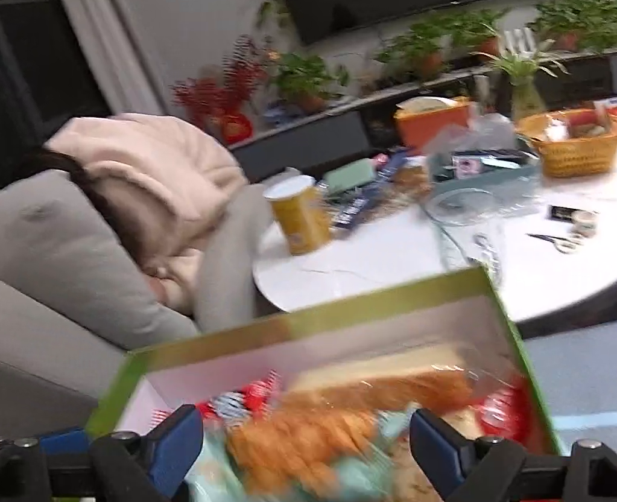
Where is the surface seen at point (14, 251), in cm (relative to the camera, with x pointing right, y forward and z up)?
(-28.2, 36.6, 0.8)

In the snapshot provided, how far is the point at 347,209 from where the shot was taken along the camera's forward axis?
0.81m

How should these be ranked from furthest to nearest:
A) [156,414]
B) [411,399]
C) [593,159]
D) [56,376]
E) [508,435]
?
[593,159], [56,376], [156,414], [411,399], [508,435]

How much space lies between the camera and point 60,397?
38.8cm

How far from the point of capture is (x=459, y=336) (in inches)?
11.66

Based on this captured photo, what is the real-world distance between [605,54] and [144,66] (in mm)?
2313

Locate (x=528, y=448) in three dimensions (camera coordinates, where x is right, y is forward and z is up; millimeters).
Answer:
(98, 167, -84)

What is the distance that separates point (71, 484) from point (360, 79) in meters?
2.30

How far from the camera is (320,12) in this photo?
79.67 inches

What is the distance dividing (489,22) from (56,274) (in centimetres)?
215.1

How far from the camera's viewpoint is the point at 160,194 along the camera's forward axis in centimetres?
61.3

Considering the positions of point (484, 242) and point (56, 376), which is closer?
point (56, 376)

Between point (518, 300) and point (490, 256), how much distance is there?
0.06 meters

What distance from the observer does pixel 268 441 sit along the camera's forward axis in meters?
0.17

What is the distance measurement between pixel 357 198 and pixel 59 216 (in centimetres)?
55.0

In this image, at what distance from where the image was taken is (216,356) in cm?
32.7

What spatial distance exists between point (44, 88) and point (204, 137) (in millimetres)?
1250

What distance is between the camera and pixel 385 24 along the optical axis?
203.8cm

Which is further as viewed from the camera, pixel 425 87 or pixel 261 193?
pixel 425 87

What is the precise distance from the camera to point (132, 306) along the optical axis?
474mm

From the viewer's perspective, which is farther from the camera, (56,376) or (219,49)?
(219,49)

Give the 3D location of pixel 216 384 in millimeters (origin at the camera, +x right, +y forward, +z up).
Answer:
(-73, 337, -104)

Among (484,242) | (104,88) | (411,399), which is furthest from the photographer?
(104,88)
